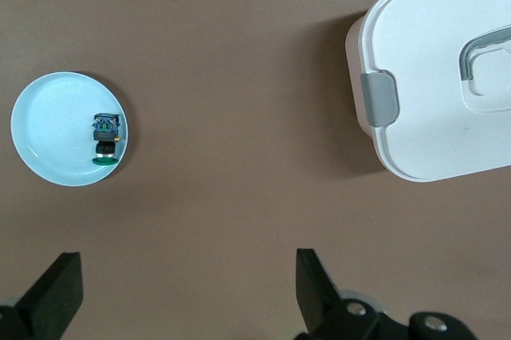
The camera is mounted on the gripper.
Along the hand's own axes, what displacement gets it to the white lidded box @ 437,77?
(1) right 26.4 cm, then up 8.8 cm, then forward 25.5 cm
(2) right 26.4 cm, then down 8.8 cm, then forward 25.5 cm
(3) left 26.4 cm, then down 8.8 cm, then forward 25.5 cm
(4) left 26.4 cm, then up 8.8 cm, then forward 25.5 cm
Answer: 1
